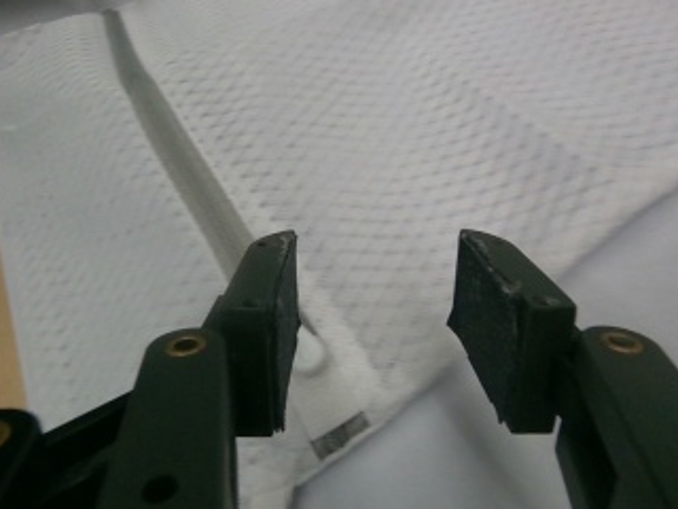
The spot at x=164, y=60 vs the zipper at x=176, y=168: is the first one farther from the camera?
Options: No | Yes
Yes
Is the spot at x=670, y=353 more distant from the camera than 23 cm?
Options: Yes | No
No
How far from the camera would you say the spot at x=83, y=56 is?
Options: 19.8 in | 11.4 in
11.4 in
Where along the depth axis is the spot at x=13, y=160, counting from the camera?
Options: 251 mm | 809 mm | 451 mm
251 mm
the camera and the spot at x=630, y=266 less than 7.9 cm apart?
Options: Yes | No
No
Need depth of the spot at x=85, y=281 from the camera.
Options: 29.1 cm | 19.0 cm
19.0 cm
